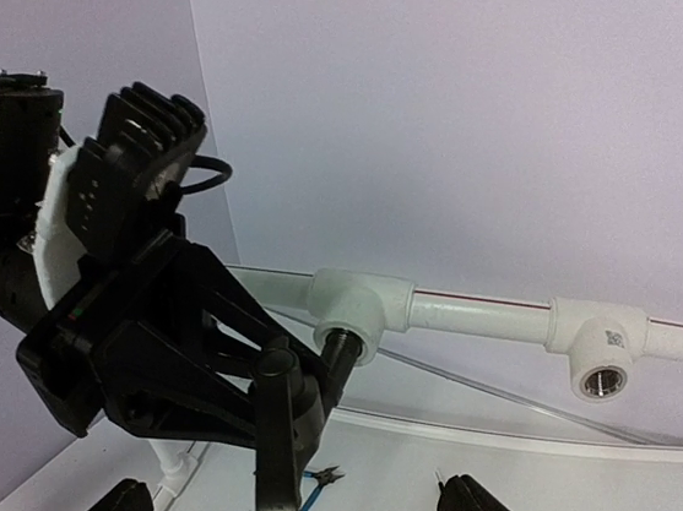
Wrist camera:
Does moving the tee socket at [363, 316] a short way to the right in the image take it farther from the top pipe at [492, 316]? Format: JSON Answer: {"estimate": "no"}
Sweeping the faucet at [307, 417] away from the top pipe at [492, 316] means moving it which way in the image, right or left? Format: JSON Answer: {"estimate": "left"}
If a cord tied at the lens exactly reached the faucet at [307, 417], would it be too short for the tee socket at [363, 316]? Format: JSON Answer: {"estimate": "yes"}
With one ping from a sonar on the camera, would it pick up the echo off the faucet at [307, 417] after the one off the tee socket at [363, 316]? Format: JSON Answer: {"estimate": "no"}
